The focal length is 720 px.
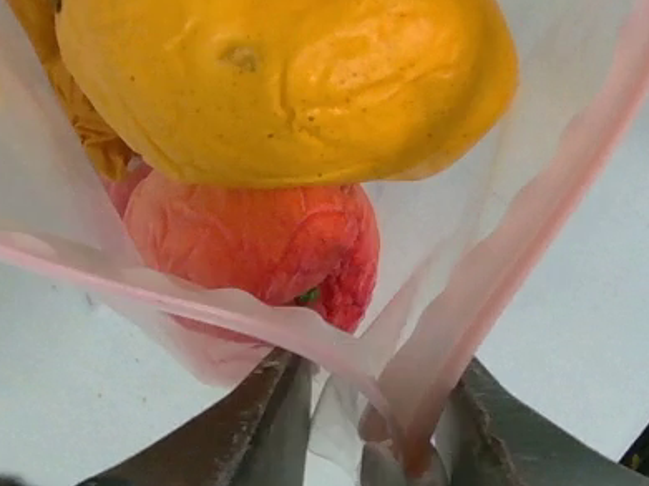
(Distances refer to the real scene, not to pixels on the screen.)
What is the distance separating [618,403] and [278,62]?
0.237 m

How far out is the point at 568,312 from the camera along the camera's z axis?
0.978ft

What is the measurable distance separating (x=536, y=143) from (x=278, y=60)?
0.218 m

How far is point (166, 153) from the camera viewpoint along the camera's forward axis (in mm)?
134

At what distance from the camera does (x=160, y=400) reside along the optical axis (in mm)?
311

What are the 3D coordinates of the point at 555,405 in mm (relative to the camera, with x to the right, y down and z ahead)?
(97, 69, 292)

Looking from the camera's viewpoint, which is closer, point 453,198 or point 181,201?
point 181,201

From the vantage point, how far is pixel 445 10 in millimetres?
120

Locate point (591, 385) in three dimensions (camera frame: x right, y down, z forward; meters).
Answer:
(0.113, 0.060, 0.292)

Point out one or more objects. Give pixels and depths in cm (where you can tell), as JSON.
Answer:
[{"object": "pink zipper", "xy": [600, 116]}, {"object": "yellow fruit", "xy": [284, 34], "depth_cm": 11.7}]

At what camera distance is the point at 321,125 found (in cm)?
11.9

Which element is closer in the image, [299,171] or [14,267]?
[299,171]

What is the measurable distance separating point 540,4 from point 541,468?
0.284 m

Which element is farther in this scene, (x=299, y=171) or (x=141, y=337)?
(x=141, y=337)

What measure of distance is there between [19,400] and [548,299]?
0.234 meters

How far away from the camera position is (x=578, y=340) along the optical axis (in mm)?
296

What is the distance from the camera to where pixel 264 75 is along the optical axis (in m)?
0.117

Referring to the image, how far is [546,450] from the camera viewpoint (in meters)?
0.087
